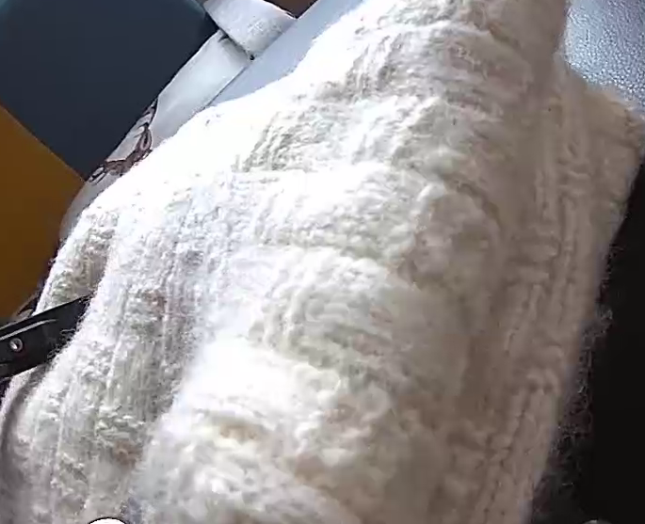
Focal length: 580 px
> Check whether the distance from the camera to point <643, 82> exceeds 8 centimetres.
yes
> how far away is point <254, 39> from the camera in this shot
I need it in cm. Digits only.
61.4
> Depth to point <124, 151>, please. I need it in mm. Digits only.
882
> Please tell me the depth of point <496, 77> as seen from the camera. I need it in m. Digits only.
0.092
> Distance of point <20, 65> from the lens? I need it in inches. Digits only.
36.3
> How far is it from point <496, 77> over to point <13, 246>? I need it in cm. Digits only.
115.3
